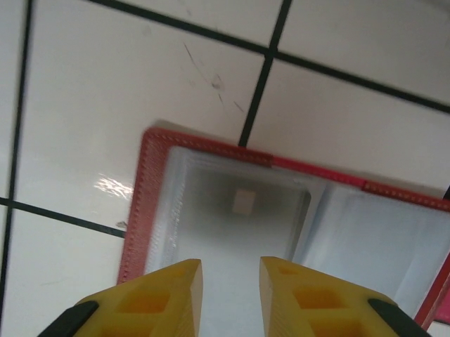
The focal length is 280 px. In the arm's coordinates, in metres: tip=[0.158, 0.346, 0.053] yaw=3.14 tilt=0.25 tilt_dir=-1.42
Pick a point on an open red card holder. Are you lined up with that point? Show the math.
Open red card holder: pixel (211, 203)
Spot straight below the gripper: (233, 231)
Error right in the image ≈ -0.009 m
Error up in the image ≈ 0.013 m
Image right, in the arm's axes = (cos(yaw), sin(yaw)) = (cos(3.14), sin(3.14)) = (-1.000, 0.002)
Image up, in the arm's axes = (-sin(yaw), cos(yaw)) = (-0.002, -1.000)
Move = error right × image right + error up × image up = -0.009 × (-1.000, 0.002) + 0.013 × (-0.002, -1.000) = (0.009, -0.013) m
New position = tip + move = (0.158, 0.346) + (0.009, -0.013) = (0.167, 0.333) m
Length of the move = √(0.009² + (-0.013)²) = 0.016 m
Lined up (within 0.02 m)? 0.016 < 0.02, so yes
